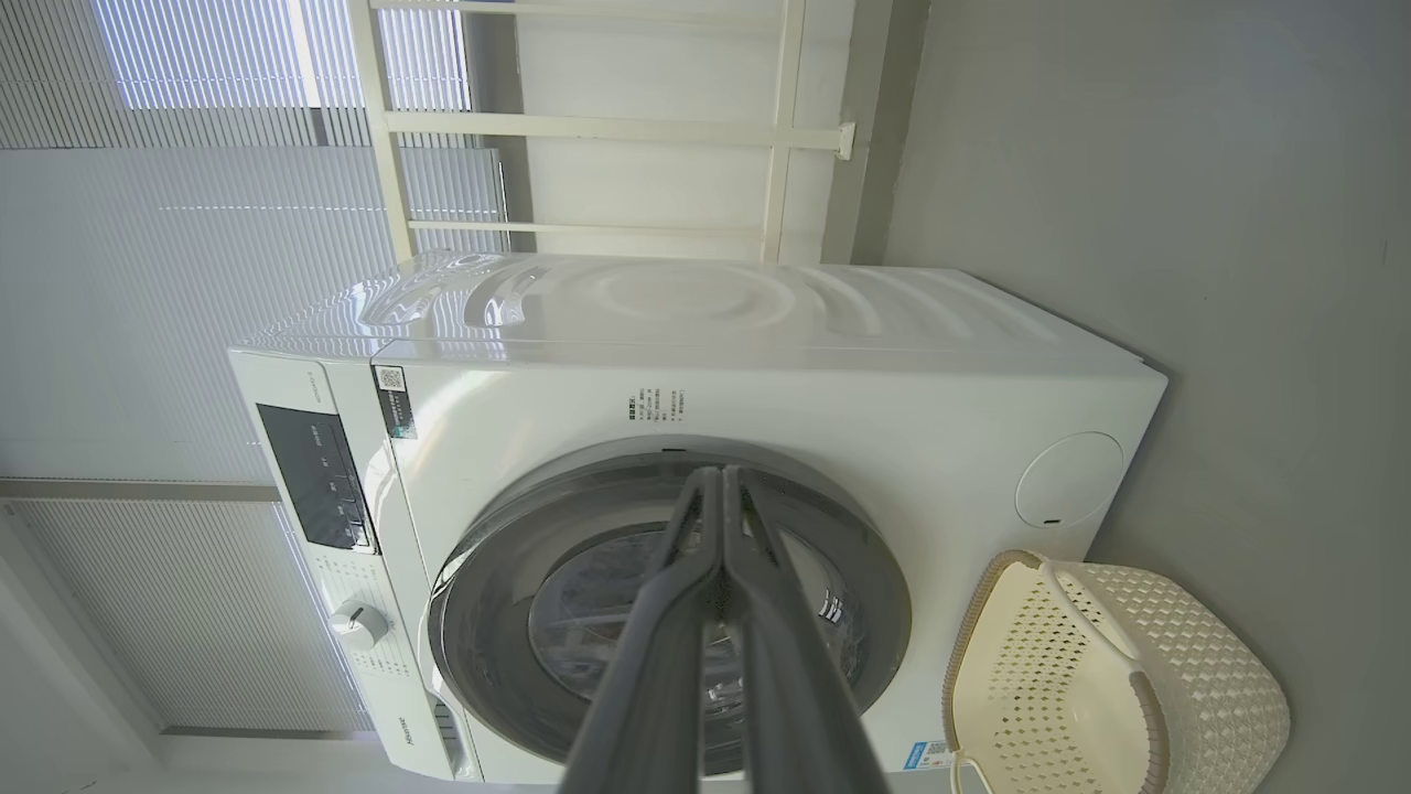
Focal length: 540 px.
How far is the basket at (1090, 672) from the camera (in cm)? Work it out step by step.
Physical size ≈ 29.2 cm
Endpoints: (948, 672), (1269, 672)
Size in pixels = 1269 - 948 = 321 px
Depth = focal length × physical size / size in pixels = 540 × 29.2 / 321 = 49.1 cm
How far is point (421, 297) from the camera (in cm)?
53.4
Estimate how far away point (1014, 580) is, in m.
0.541
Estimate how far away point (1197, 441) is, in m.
0.453
